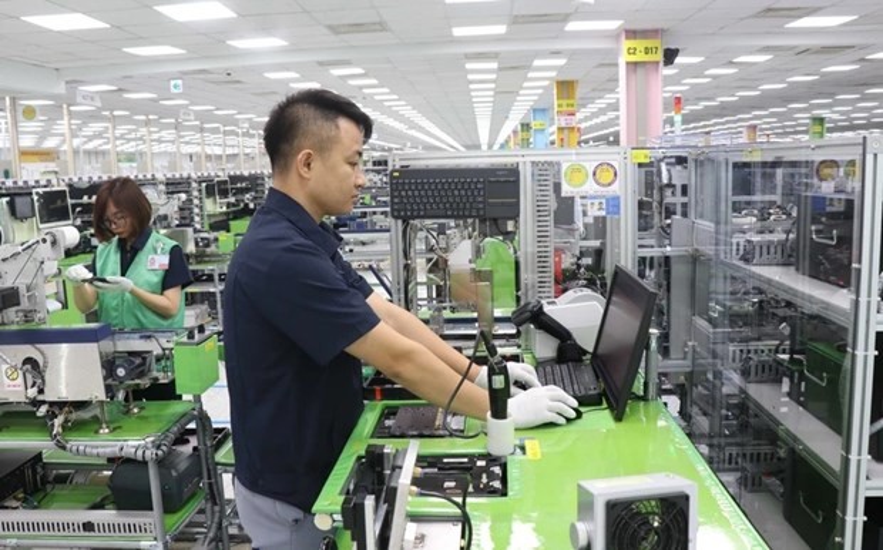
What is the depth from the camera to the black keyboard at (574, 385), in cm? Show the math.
Opposite edges: (540, 380), (598, 380)
True size across the view ≈ 18.9 cm
Apparent size = 598 − 540 = 58 px
Focal length ≈ 690 px
Depth = focal length × true size ÷ apparent size = 690 × 18.9 ÷ 58 = 224.8 cm
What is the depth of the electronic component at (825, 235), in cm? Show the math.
Opposite edges: (826, 194), (823, 281)
True size across the view ≈ 35.6 cm
Apparent size = √((826 − 823)² + (281 − 194)²) = 87 px
Depth = focal length × true size ÷ apparent size = 690 × 35.6 ÷ 87 = 282.3 cm
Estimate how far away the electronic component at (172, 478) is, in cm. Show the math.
Opposite edges: (109, 478), (202, 478)
True size across the view ≈ 38.8 cm
Apparent size = 202 − 109 = 93 px
Depth = focal length × true size ÷ apparent size = 690 × 38.8 ÷ 93 = 287.9 cm
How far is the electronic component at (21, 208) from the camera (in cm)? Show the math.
Opposite edges: (8, 207), (35, 207)
True size across the view ≈ 26.1 cm
Apparent size = 35 − 8 = 27 px
Depth = focal length × true size ÷ apparent size = 690 × 26.1 ÷ 27 = 667.0 cm
